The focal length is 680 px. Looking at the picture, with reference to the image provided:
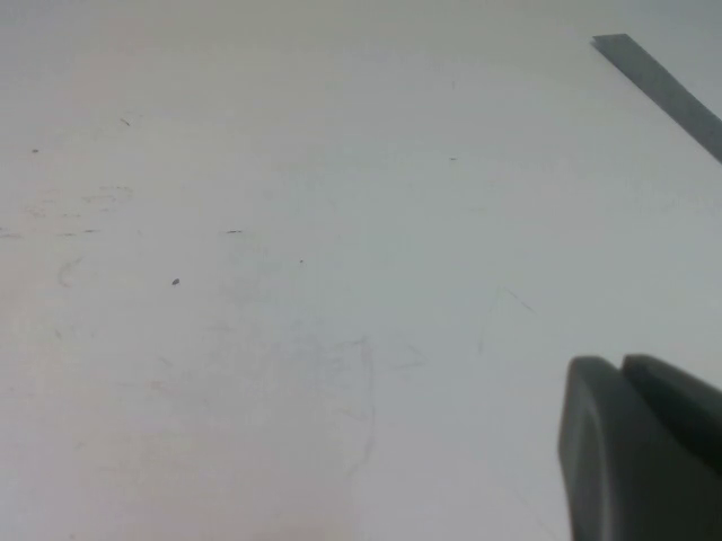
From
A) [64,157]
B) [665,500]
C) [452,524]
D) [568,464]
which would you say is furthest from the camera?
[64,157]

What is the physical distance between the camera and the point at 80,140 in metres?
0.438

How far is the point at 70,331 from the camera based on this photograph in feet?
1.046

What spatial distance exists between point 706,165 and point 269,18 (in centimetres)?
36.1

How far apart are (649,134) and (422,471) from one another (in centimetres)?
29.5

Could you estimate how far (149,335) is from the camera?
31.7 centimetres

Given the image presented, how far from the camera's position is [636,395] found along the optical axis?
99 mm

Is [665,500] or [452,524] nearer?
[665,500]

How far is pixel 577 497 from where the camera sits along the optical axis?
0.362 feet

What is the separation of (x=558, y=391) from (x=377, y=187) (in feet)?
0.550

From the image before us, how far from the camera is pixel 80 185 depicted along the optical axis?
40.2 cm

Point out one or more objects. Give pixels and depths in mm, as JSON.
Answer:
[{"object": "dark strip", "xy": [666, 85], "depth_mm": 491}]

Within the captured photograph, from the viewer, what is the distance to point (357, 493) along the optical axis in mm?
257

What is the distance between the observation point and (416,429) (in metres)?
0.277

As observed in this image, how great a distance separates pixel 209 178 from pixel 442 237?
5.69 inches

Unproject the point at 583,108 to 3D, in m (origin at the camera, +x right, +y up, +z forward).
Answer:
(0.153, 0.120, 0.468)

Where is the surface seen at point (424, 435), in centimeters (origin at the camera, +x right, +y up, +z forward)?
(2.6, -6.1, 27.5)

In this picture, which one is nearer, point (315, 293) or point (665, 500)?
point (665, 500)
